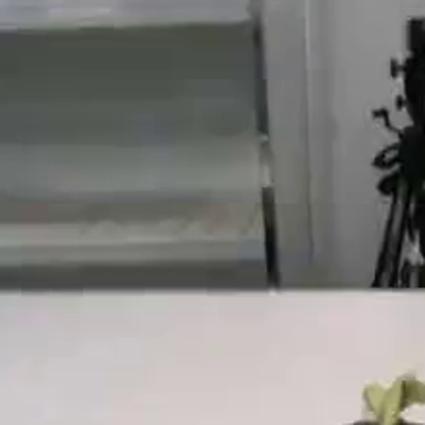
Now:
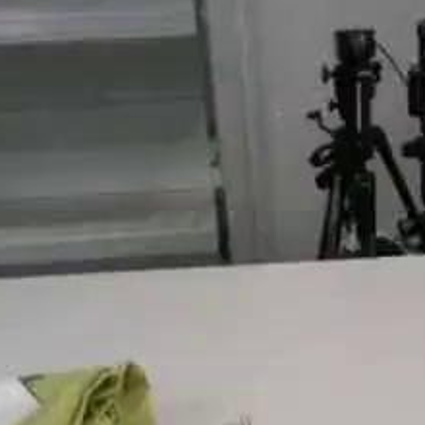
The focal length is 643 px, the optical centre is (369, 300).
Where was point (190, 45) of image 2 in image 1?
[244, 33]
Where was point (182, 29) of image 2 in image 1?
[237, 16]
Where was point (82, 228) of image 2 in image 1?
[126, 229]
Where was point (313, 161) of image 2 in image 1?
[377, 163]
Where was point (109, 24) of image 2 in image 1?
[158, 8]
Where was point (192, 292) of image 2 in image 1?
[214, 325]
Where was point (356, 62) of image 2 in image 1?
out of view
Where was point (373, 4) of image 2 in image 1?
out of view
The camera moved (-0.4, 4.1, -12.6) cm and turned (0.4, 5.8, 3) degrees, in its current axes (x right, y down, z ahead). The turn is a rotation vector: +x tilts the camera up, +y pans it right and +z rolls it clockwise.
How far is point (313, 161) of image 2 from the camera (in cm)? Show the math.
In image 1: (377, 163)
Lens distortion: small
With the camera's turn undone = (377, 163) rotated by (-0.4, -5.8, -3) degrees = (305, 169)
Shift in x = 305 - 313 = -8 px, too small to triangulate
Depth: about 142.9 cm
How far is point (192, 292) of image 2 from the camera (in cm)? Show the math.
In image 1: (214, 325)
Lens distortion: small
With the camera's turn undone = (214, 325) rotated by (-0.4, -5.8, -3) degrees = (145, 340)
Shift in y = 340 - 292 = 48 px
Pixels from centre = 340 - 300 = 40 px
Depth = (focal length * move down - pixels from centre * move ahead) / shift = (643 * 4.1 - 40 * (-12.6)) / 48 = (2636.3 - (-504)) / 48 = 3140.3 / 48 = 65.4 cm
